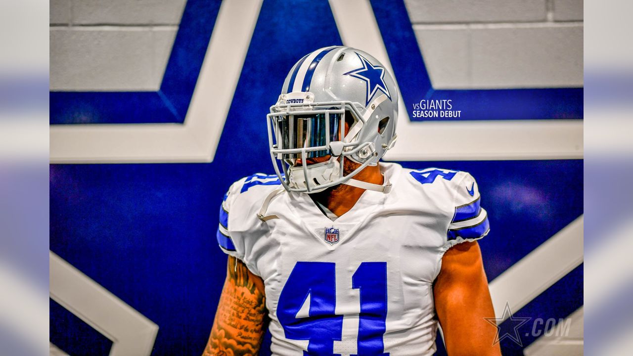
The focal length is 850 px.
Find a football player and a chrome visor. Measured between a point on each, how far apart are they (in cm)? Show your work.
Football player: at (348, 231), depth ≈ 174.0 cm
Chrome visor: at (305, 133), depth ≈ 172.8 cm
Offset across the image ≈ 21.8 cm
Depth offset = 174.0 − 172.8 = 1.2 cm
Total distance = √(offset across the image² + depth offset²) = √(21.8² + 1.2²) = 21.8 cm
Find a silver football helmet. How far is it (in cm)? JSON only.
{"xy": [327, 116], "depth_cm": 169.8}
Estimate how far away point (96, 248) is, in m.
2.245
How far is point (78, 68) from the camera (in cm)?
223.4
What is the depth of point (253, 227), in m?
1.788
